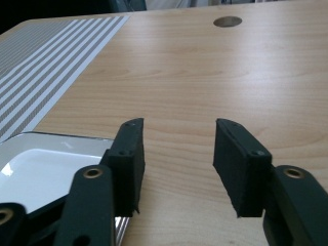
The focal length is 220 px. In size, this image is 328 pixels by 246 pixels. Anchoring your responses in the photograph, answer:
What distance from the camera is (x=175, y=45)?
1.196ft

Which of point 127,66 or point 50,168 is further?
point 127,66

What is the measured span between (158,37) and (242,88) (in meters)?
0.202

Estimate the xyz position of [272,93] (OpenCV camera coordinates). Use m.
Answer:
(0.120, -0.033, 0.248)

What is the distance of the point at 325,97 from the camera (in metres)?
0.232

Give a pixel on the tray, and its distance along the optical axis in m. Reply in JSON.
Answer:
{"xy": [62, 138], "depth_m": 0.208}

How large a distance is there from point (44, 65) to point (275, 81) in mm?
368

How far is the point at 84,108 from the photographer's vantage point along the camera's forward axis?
282 mm

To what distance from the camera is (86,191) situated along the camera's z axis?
0.202 ft

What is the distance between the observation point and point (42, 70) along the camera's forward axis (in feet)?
1.231

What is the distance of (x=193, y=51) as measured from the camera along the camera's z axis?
341 mm

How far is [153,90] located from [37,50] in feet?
0.996

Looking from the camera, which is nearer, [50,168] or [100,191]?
[100,191]

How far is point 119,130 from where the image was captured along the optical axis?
91 mm

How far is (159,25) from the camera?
435 millimetres

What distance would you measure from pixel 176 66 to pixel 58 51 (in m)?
0.246

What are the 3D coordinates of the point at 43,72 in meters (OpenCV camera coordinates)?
(-0.203, -0.085, 0.371)

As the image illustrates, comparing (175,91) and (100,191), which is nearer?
(100,191)
